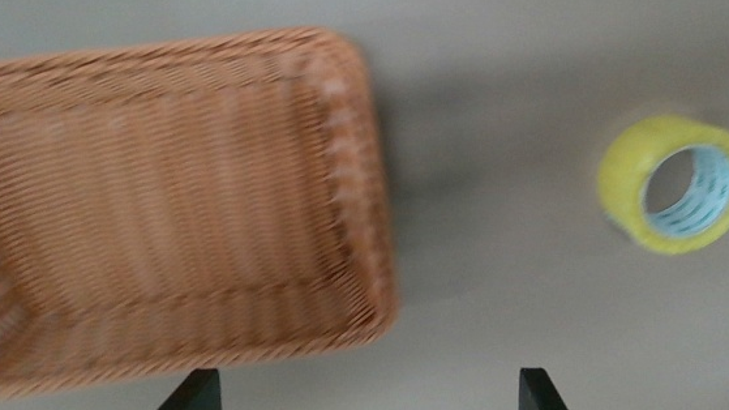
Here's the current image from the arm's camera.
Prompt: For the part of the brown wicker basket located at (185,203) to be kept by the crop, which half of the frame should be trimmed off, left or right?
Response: right

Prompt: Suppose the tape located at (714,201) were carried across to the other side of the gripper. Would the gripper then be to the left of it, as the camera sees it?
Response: no

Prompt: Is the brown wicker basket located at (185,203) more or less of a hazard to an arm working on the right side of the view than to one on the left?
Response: less

